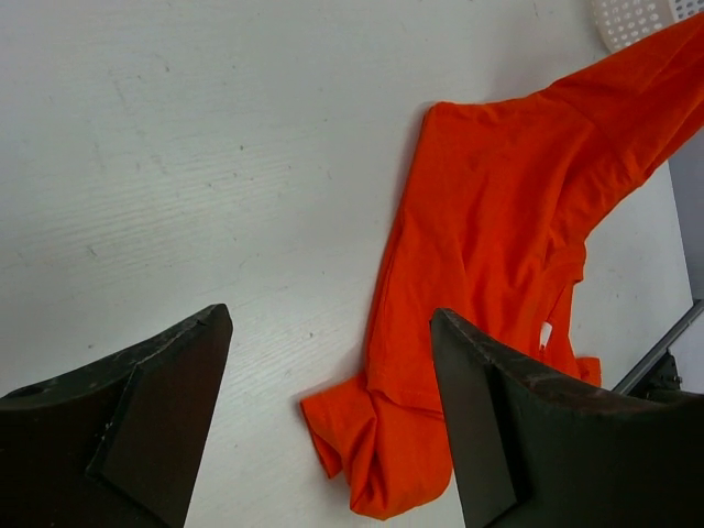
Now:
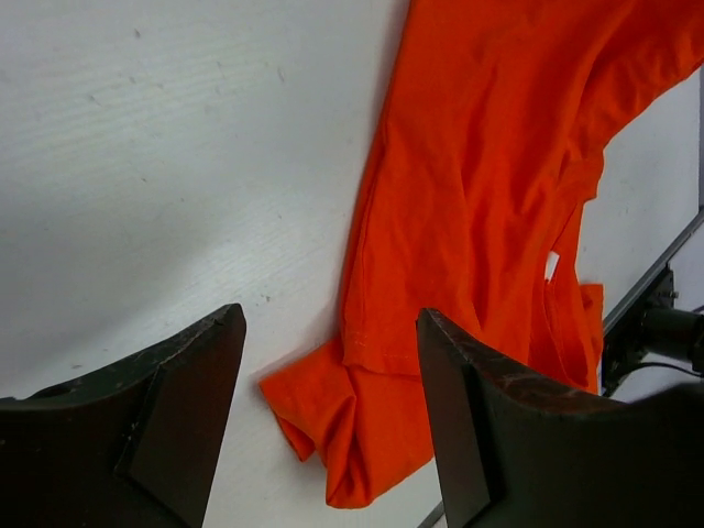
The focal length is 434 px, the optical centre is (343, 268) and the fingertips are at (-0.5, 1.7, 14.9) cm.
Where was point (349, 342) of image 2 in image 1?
[372, 372]
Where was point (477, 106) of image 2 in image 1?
[474, 202]
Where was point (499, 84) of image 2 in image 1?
[491, 187]
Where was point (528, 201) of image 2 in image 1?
[520, 277]
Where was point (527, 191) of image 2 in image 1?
[519, 269]
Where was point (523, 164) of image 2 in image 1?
[514, 248]
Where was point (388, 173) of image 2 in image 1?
[405, 246]
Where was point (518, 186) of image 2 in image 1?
[511, 265]
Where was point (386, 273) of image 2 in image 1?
[403, 323]
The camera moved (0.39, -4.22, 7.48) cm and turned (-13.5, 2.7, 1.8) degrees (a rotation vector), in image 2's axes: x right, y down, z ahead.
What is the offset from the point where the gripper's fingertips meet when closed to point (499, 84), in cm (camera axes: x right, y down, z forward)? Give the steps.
Same point in image 1: (491, 187)
Lens distortion: small
With the camera's turn undone = (491, 187) rotated by (13.5, -2.7, -1.8) degrees = (474, 72)
Parallax in x = 474 − 499 = -25 px
Pixels from centre = 474 − 343 = 131 px
Depth = (focal length × move right − pixels from centre × move ahead) ÷ parallax = (434 × 0.39 − 131 × 7.48) ÷ (-25) = (169.26 − 979.88) ÷ (-25) = -810.62 ÷ (-25) = 32.4 cm
Right of the camera ≈ 11.8 cm
Down from the camera ≈ -13.9 cm
Offset = (right, down, depth) − fingertips = (11.8, -13.9, 32.4) − (-0.5, 1.7, 14.9) = (12.3, -15.6, 17.5) cm
Would the fingertips close on that exact spot? no
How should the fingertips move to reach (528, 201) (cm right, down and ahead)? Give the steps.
Same point in image 1: (520, 277)
Lens distortion: small
With the camera's turn undone = (520, 277) rotated by (13.5, -2.7, -1.8) degrees = (499, 169)
Parallax in y = 169 − 201 = -32 px
Pixels from centre = 169 − 268 = -99 px
Depth = (focal length × move down − pixels from centre × move ahead) ÷ parallax = (434 × (-4.22) − (-99) × 7.48) ÷ (-32) = (-1831.48 − (-740.52)) ÷ (-32) = -1090.96 ÷ (-32) = 34.1 cm
Right of the camera ≈ 14.7 cm
Down from the camera ≈ -5.3 cm
Offset = (right, down, depth) − fingertips = (14.7, -5.3, 34.1) − (-0.5, 1.7, 14.9) = (15.2, -7.0, 19.2) cm
Would the fingertips close on that exact spot? no
